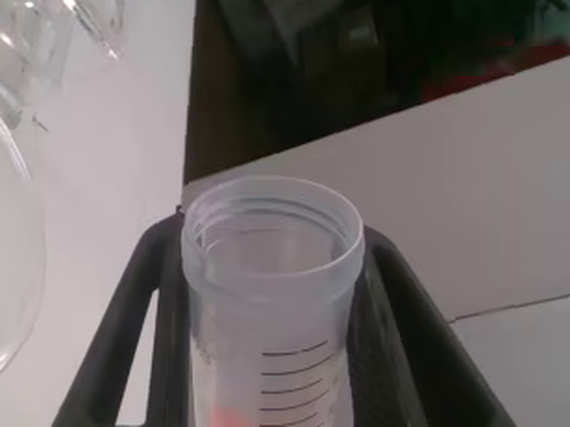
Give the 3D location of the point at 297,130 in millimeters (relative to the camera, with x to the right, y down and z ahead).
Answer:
(50, -409, 3072)

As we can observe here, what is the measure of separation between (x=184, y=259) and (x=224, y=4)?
2.889m

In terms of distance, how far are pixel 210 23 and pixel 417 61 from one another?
39.42 inches

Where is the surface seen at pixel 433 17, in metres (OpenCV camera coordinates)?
(0.676, -0.900, 2.962)

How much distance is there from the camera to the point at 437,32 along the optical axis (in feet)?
9.742

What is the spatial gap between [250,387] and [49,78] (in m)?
0.239

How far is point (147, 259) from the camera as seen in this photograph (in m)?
0.115

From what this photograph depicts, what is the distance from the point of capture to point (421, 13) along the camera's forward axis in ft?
9.716

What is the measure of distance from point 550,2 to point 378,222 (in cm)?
230.6

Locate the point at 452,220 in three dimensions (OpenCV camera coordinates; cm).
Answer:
(29.0, 1.6, 109.8)

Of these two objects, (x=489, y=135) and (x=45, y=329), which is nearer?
(x=45, y=329)

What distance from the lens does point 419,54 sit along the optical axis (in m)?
2.984

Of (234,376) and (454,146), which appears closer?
(234,376)

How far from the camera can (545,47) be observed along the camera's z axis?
2941mm

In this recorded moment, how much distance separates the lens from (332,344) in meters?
0.117

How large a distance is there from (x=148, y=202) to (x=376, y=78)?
2647mm

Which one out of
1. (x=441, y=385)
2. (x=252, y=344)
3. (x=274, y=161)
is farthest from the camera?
(x=274, y=161)

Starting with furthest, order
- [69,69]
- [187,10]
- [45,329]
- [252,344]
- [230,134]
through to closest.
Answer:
1. [230,134]
2. [187,10]
3. [69,69]
4. [45,329]
5. [252,344]

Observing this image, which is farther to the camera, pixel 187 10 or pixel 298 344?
pixel 187 10

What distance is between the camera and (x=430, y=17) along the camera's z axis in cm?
296.3

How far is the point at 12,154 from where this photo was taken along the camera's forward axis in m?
0.134

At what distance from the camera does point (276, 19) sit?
2880mm

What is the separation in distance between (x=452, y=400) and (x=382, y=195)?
108.3cm
